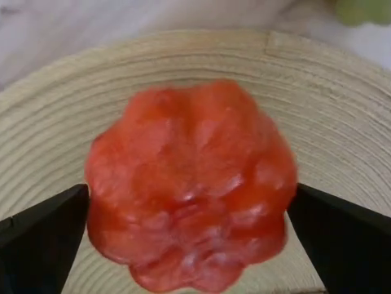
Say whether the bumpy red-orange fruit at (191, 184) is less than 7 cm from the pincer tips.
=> Yes
